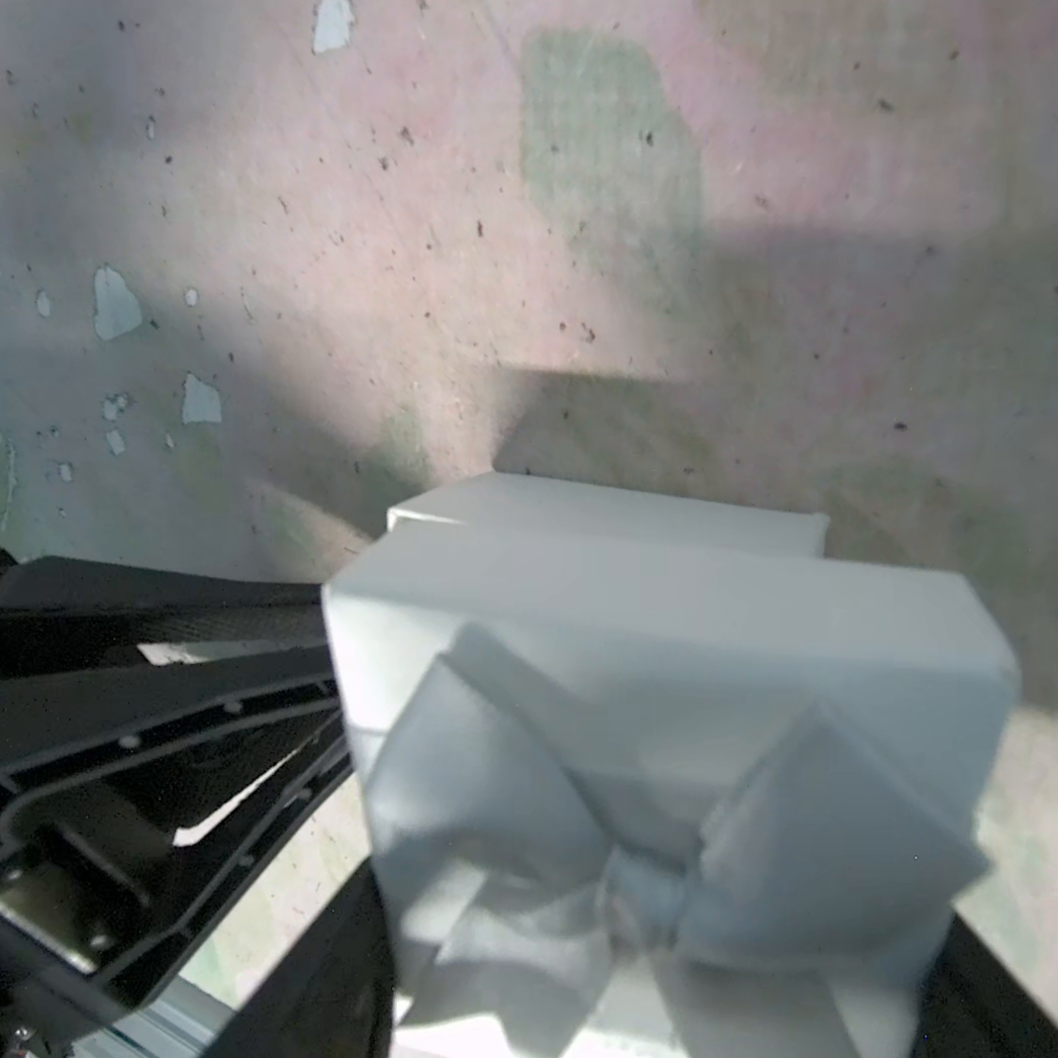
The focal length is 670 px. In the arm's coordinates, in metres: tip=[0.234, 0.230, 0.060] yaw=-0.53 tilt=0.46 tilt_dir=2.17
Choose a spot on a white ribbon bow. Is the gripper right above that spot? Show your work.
White ribbon bow: at (829, 867)
Going straight down, the gripper lands at: (622, 876)
Error right in the picture ≈ 0.028 m
Error up in the picture ≈ 0.026 m
Picture right, in the arm's axes = (cos(yaw), sin(yaw)) = (cos(-0.53), sin(-0.53)) = (0.863, -0.506)
Picture up, in the arm's axes = (-sin(yaw), cos(yaw)) = (0.506, 0.863)
Move = error right * picture right + error up * picture up = 0.028 * (0.863, -0.506) + 0.026 * (0.506, 0.863) = (0.037, 0.008) m
New position = tip + move = (0.234, 0.230) + (0.037, 0.008) = (0.271, 0.238) m
Distance to move = sqrt(0.037^2 + 0.008^2) = 0.038 m
Lined up (within 0.02 m)? 0.038 >= 0.02, so no
